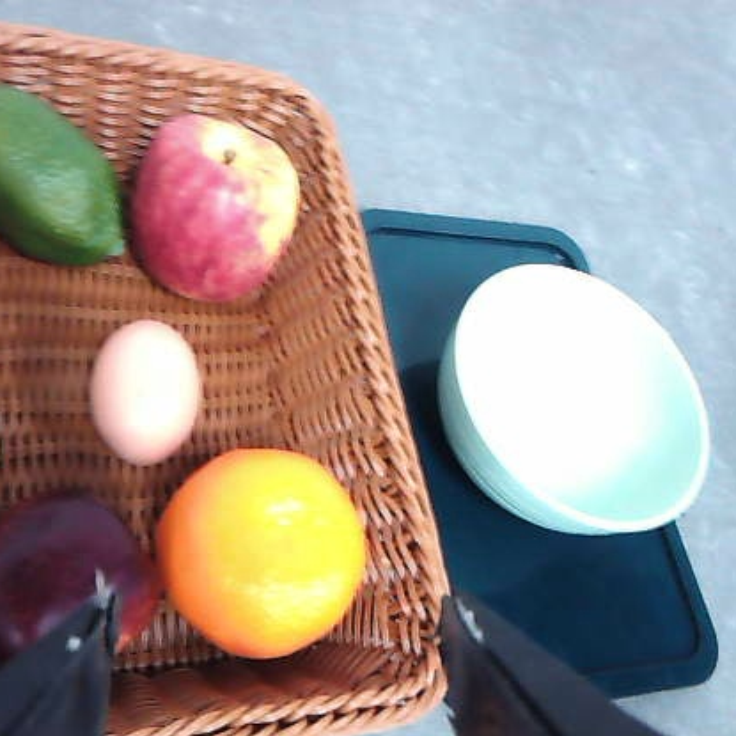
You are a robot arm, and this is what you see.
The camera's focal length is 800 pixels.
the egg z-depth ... 31.0 cm
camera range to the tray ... 40.7 cm
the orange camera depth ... 27.7 cm
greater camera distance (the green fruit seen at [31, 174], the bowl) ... the bowl
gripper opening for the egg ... 4.4 cm
